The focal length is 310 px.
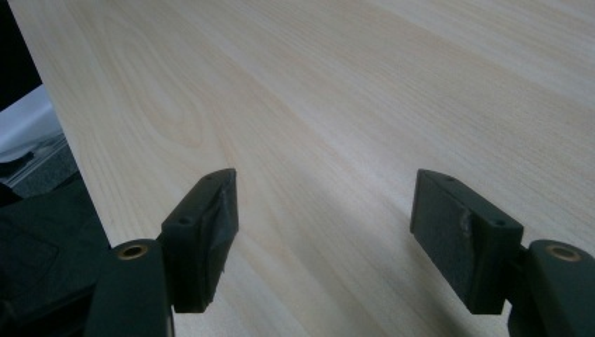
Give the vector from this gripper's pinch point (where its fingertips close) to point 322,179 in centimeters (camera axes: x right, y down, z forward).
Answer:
(0.2, -0.2, 2.3)

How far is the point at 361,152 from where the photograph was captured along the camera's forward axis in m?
0.137

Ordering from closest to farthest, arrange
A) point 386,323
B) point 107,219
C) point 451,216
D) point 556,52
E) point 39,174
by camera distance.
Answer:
1. point 451,216
2. point 386,323
3. point 556,52
4. point 107,219
5. point 39,174

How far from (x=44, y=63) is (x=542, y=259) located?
1.048 ft

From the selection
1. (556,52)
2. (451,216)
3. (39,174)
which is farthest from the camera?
(39,174)

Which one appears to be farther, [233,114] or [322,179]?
[233,114]

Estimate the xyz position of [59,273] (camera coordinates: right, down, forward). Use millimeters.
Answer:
(-199, 88, 253)

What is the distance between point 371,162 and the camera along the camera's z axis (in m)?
0.133

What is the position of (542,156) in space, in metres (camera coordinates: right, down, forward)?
(0.095, -0.005, 0.117)

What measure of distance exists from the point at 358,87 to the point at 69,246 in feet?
0.915

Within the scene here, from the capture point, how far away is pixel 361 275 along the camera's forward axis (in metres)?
0.114

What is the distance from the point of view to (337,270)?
0.117 meters

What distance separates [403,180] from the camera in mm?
126

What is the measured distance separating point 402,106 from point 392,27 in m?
0.053

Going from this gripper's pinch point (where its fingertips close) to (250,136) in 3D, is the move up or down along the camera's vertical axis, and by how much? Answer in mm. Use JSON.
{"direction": "up", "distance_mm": 23}

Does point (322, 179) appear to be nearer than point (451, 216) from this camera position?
No

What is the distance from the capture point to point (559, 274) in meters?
0.056

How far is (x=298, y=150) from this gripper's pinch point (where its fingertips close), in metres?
0.037

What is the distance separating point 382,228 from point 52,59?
0.276 meters

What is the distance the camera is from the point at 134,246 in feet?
0.214

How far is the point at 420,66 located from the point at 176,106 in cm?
13.6

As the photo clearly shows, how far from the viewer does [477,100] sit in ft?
0.439

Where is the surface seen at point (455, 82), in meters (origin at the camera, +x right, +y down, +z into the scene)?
(0.073, -0.040, 0.141)

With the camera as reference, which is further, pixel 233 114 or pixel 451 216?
pixel 233 114

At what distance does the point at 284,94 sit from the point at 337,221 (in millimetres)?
75

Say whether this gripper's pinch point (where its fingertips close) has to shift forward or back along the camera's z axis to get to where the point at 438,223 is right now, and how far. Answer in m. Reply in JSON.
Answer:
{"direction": "back", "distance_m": 0.030}

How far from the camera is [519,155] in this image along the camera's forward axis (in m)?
0.119
